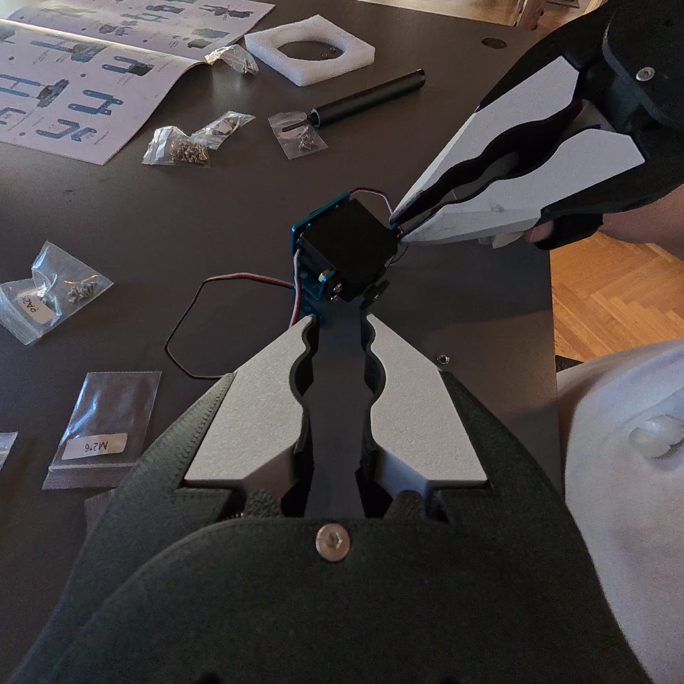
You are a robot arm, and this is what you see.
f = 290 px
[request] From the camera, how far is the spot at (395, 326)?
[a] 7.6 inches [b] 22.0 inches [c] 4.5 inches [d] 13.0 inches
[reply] a
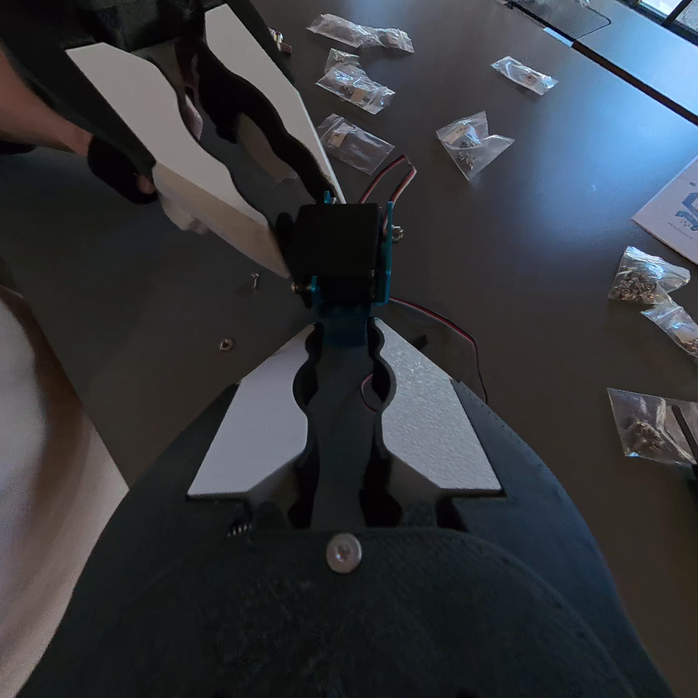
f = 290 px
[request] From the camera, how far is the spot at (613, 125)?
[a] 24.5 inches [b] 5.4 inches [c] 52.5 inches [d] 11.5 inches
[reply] d
